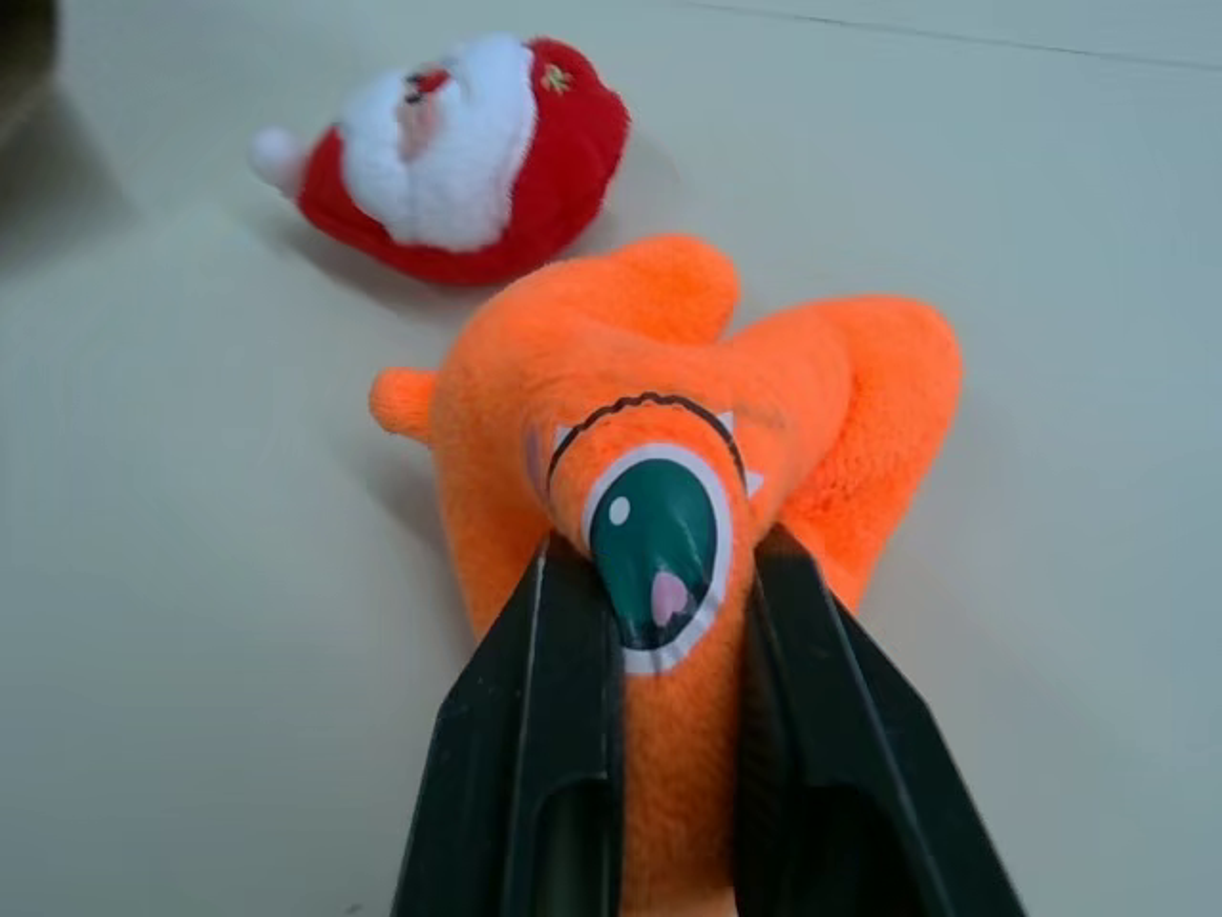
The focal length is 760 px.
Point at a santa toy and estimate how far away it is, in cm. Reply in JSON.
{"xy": [464, 167], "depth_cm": 17.7}
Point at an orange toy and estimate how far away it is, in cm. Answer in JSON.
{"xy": [592, 411], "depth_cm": 7.9}
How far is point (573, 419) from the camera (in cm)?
8.0
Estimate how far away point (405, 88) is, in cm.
18.4
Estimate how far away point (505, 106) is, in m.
0.177
